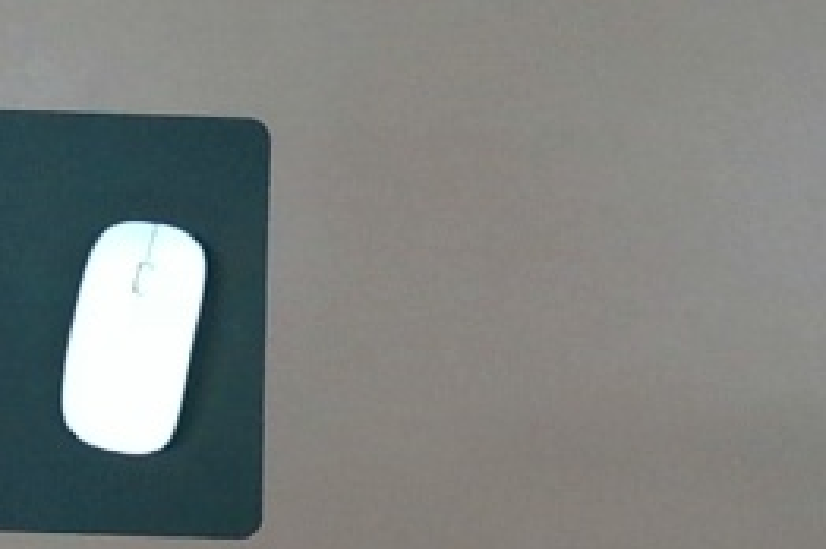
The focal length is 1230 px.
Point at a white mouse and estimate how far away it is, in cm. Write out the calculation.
Location: (143, 272)
Edge pixels: (112, 449), (152, 225)
Apparent size = √((152 − 112)² + (449 − 225)²) = 228 px
True size ≈ 11.1 cm
Distance = focal length × true size ÷ apparent size = 1230 × 11.1 ÷ 228 = 59.9 cm
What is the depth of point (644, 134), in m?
0.600
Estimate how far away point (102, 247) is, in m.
0.591
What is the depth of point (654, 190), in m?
0.603
